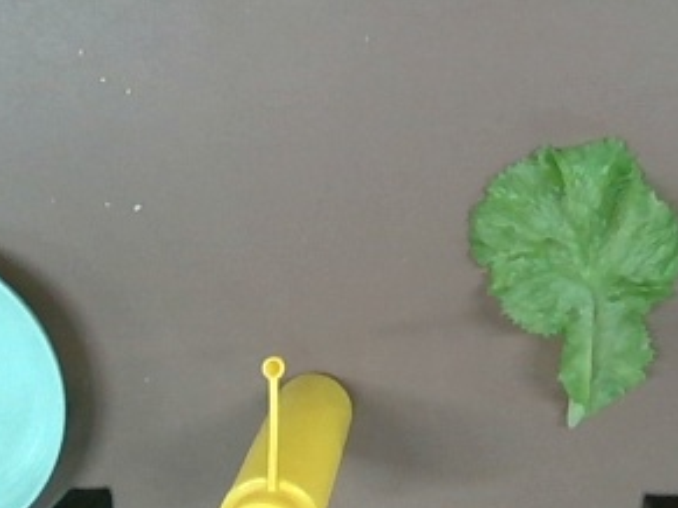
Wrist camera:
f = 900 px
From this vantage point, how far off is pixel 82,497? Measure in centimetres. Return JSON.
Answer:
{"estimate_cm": 15.2}
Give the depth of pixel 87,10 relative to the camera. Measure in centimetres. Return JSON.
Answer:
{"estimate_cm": 52.9}
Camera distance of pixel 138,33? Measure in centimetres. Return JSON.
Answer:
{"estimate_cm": 52.8}
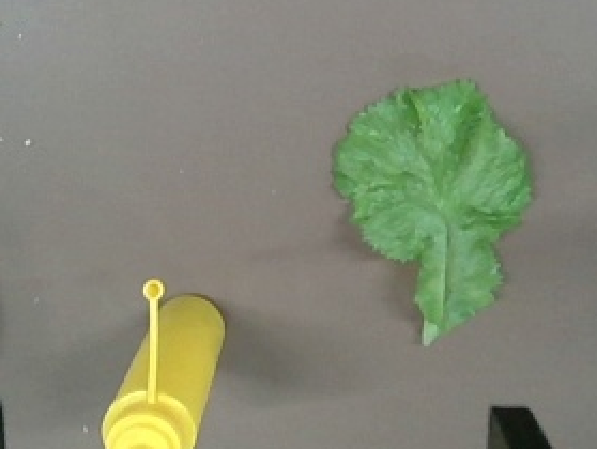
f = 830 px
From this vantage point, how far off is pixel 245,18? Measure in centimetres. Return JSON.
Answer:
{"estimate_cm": 50.8}
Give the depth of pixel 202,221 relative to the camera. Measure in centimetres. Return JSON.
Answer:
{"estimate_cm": 54.5}
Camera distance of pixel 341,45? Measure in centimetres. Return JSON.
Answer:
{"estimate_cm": 51.1}
